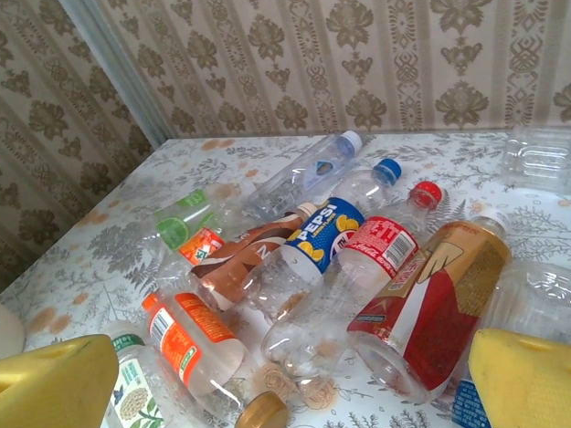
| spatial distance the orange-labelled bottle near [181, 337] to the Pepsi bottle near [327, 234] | 16 cm |
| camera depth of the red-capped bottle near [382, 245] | 31 cm |
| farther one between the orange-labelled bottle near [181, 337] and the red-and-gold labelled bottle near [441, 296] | The orange-labelled bottle |
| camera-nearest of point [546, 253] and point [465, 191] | Point [546, 253] |
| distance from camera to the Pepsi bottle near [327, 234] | 35 cm |
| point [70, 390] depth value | 8 cm |
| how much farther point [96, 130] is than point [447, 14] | 30 cm |
